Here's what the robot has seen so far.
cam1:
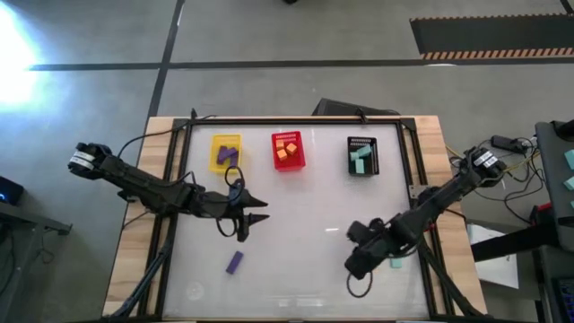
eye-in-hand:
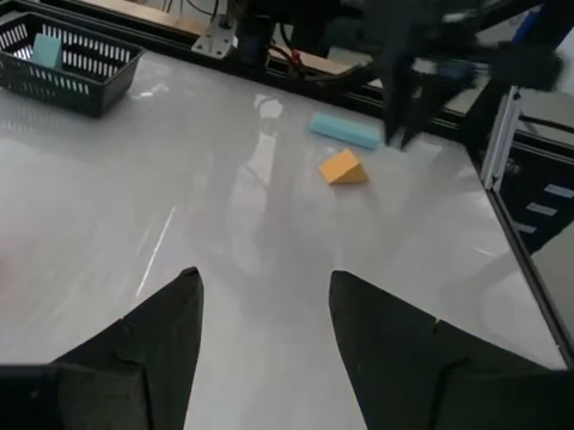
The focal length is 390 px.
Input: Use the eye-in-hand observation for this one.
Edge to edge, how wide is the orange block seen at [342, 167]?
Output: Best guess: 1.8 inches.
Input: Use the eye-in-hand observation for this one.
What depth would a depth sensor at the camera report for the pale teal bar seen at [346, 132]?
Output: I'd say 20.0 inches.
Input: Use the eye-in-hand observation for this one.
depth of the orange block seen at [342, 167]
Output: About 17.5 inches.
